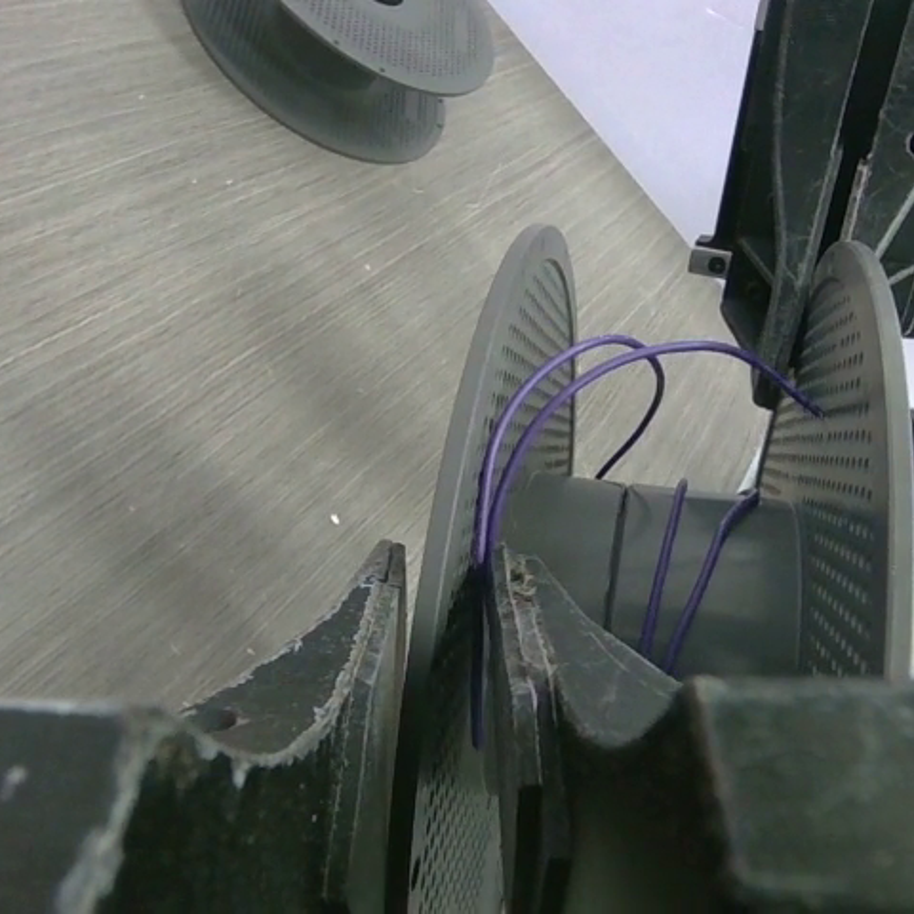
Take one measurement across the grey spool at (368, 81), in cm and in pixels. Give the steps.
Physical span ≈ 16.3 cm
Opposite edges: (229, 81), (484, 81)
Span in the image = 484 − 229 = 255 px
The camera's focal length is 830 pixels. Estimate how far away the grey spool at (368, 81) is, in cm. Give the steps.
Depth = focal length × physical span ÷ span in the image = 830 × 16.3 ÷ 255 = 53.1 cm
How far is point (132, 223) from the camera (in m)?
0.411
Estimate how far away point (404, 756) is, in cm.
12.0
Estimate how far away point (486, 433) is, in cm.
15.0
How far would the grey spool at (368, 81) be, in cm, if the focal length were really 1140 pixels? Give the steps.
Depth = focal length × physical span ÷ span in the image = 1140 × 16.3 ÷ 255 = 72.9 cm
